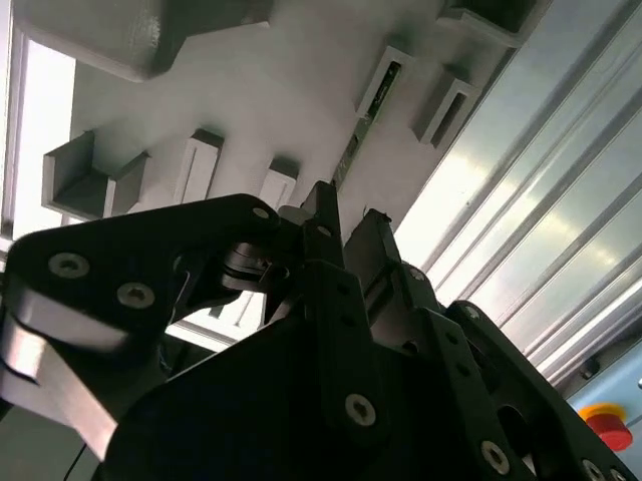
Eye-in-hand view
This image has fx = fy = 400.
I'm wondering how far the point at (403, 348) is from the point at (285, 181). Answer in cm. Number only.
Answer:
15.1
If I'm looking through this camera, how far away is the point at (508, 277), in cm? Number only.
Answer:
28.1
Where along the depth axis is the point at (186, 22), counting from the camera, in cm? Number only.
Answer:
9.2
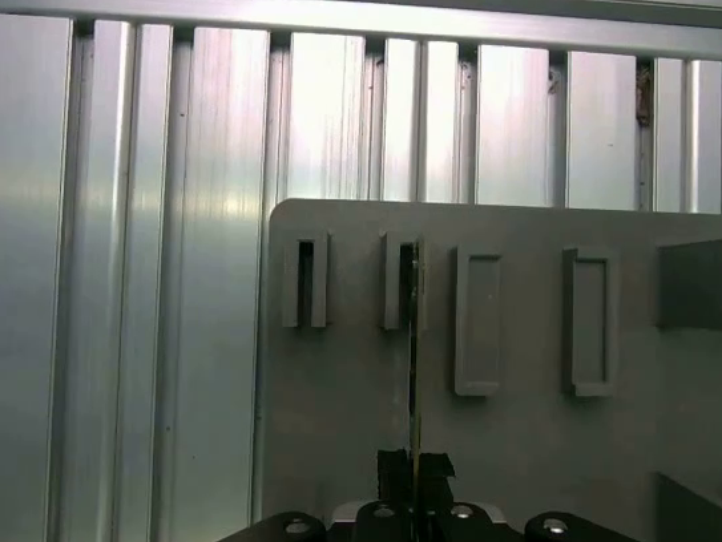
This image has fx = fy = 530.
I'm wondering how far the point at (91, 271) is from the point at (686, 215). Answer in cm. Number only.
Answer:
24.8
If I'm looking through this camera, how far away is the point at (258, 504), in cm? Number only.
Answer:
21.3
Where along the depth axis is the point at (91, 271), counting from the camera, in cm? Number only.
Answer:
21.5
